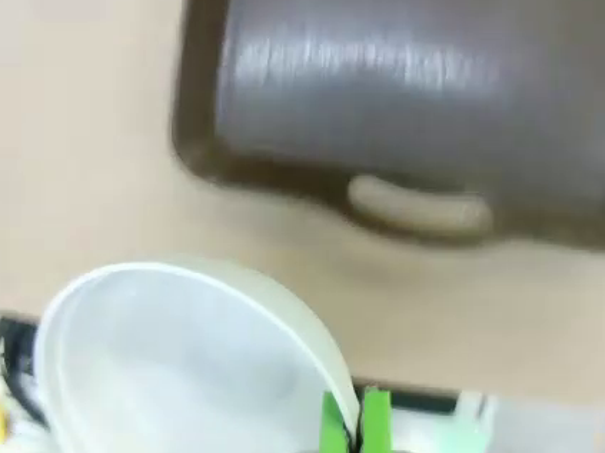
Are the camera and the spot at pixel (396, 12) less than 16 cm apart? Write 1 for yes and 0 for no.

0

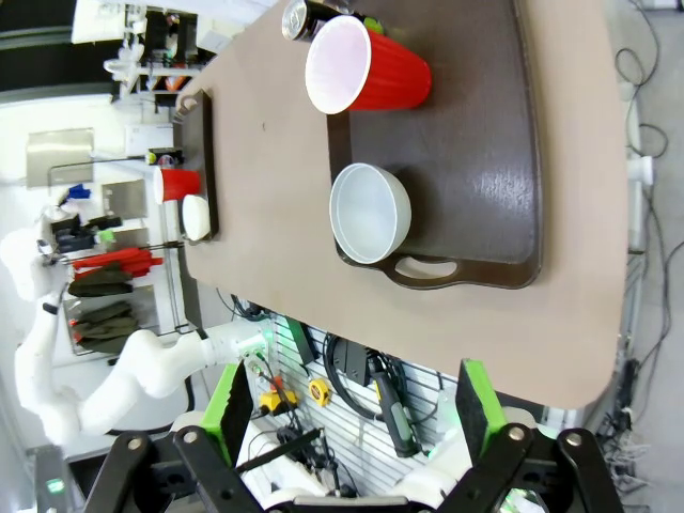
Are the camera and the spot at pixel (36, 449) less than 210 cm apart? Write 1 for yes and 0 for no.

0

